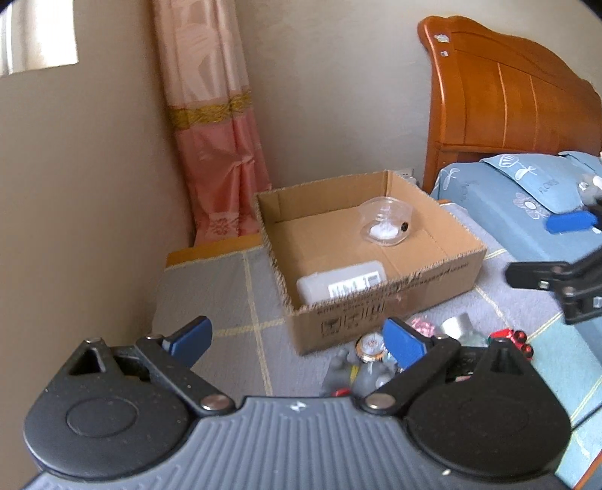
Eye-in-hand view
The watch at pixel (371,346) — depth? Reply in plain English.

The distance from the camera to the watch at pixel (371,346) comes out to 266 mm.

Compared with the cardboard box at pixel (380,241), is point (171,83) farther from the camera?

yep

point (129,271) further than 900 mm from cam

nope

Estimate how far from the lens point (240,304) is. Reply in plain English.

Point (240,304) appears at a camera distance of 341 mm.

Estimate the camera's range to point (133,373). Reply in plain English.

The depth of point (133,373) is 79 mm.

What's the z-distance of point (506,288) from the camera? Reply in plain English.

As far as I can tell, point (506,288) is 317 mm from the camera.

